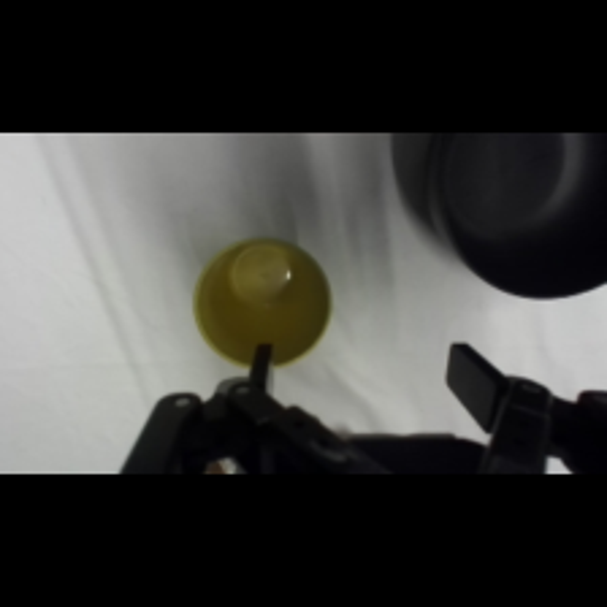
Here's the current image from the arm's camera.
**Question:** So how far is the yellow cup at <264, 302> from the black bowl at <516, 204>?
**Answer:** As the crow flies, the yellow cup at <264, 302> to the black bowl at <516, 204> is 8.3 in.

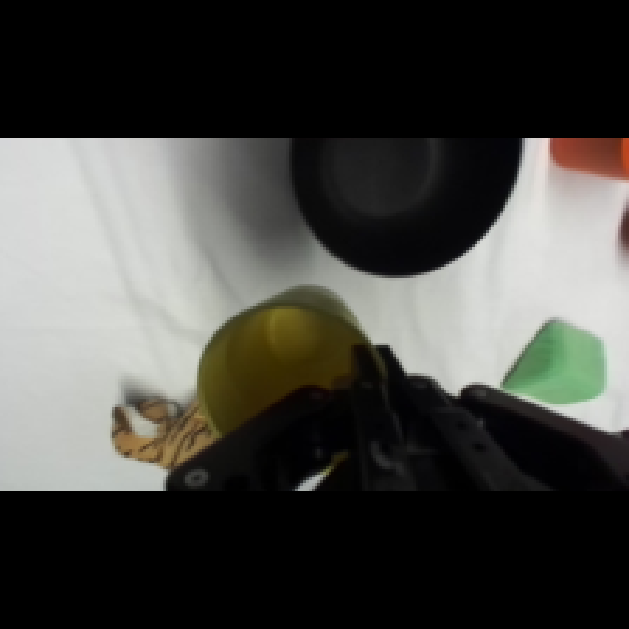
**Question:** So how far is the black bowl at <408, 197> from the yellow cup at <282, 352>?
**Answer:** As the crow flies, the black bowl at <408, 197> to the yellow cup at <282, 352> is 7.9 in.

